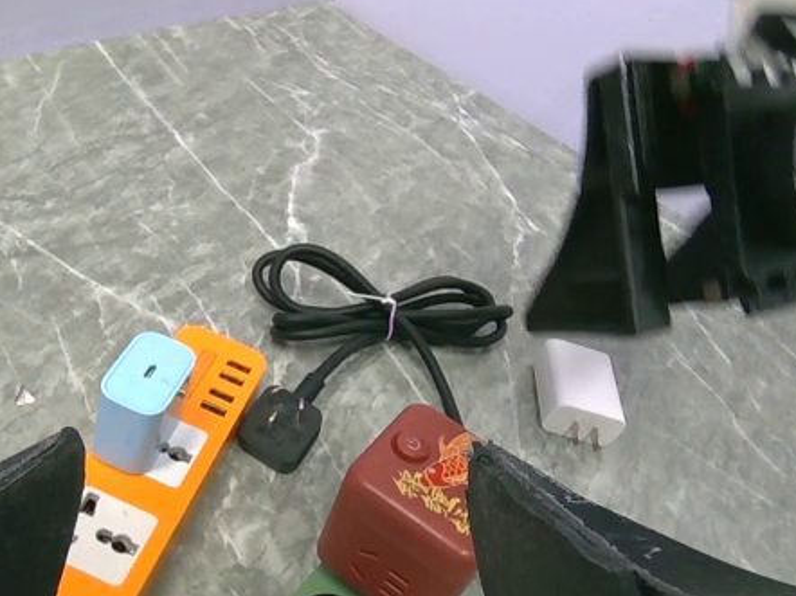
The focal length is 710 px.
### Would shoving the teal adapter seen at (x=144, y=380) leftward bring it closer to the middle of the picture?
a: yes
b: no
b

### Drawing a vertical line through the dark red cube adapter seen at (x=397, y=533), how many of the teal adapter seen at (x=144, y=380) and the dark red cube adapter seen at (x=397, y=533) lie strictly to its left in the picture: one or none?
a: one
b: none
a

